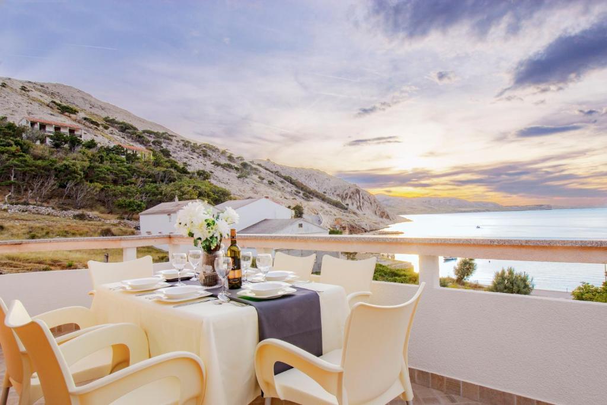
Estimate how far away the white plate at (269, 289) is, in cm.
190.7
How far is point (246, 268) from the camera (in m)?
2.197
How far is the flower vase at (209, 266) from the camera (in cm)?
221.3
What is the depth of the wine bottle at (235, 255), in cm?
208.8
